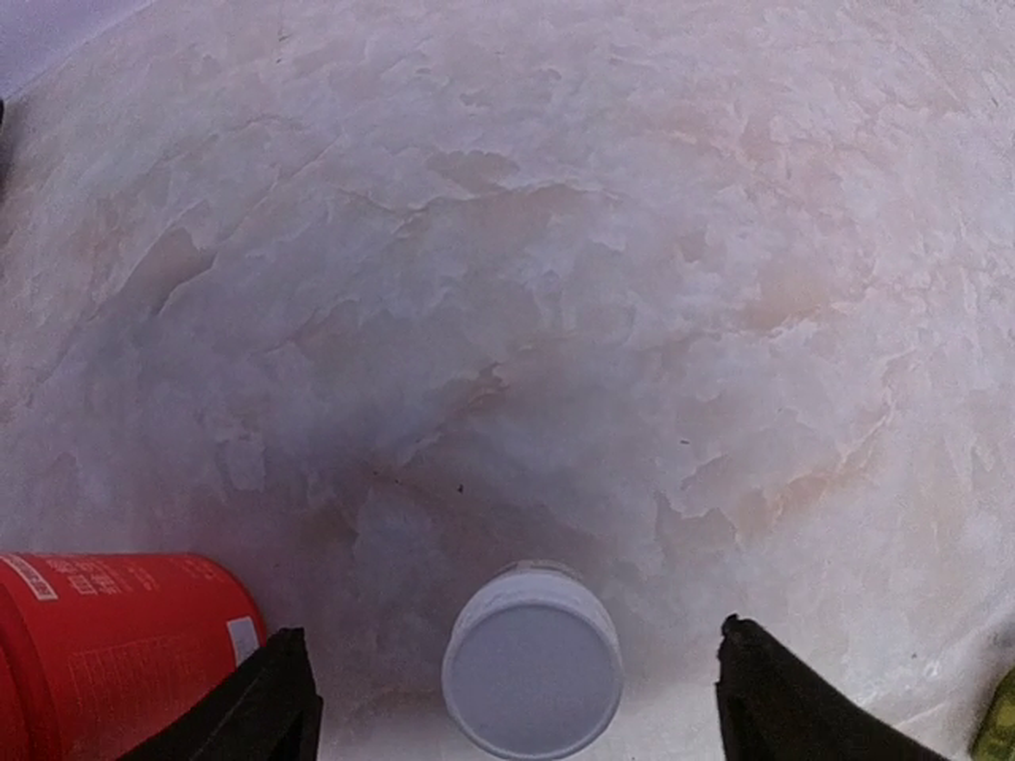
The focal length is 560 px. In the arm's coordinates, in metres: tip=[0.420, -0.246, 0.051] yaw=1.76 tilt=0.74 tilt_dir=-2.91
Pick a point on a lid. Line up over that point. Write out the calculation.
Lid: at (533, 680)
Going straight down, the gripper lands at: (516, 658)
Gap right in the image ≈ 0.004 m
Gap up in the image ≈ -0.001 m
Image right, in the arm's axes = (cos(yaw), sin(yaw)) = (cos(1.76), sin(1.76)) = (-0.188, 0.982)
Image up, in the arm's axes = (-sin(yaw), cos(yaw)) = (-0.982, -0.188)
Move = gap right × image right + gap up × image up = 0.004 × (-0.188, 0.982) + (-0.001) × (-0.982, -0.188) = (0.000, 0.004) m
Target = tip + move = (0.420, -0.246) + (0.000, 0.004) = (0.420, -0.242) m
Distance to move = √(0.000² + 0.004²) = 0.004 m
Lined up already (within 0.02 m)? 0.004 < 0.02, so yes
